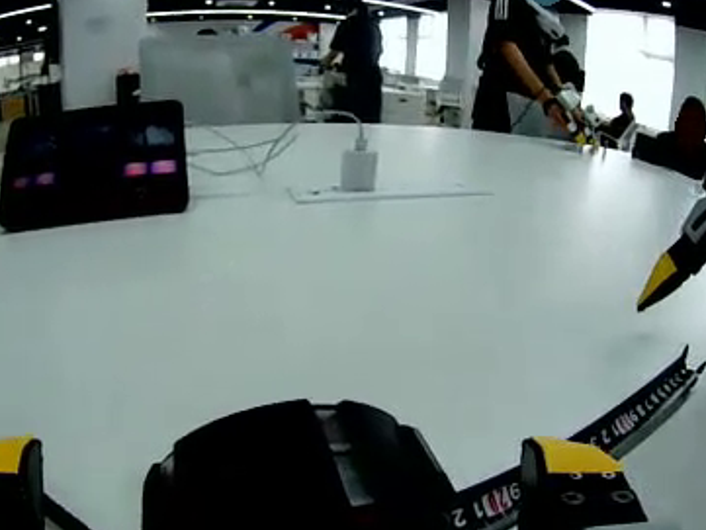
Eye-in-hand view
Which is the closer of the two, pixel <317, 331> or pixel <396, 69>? Pixel <317, 331>
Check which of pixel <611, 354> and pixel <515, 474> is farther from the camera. Pixel <611, 354>
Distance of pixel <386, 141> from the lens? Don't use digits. Ninety-one centimetres
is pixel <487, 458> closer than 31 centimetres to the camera Yes
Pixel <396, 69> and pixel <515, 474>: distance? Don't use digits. Six hundred thirty-four centimetres
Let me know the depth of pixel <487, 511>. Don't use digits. Fifteen centimetres
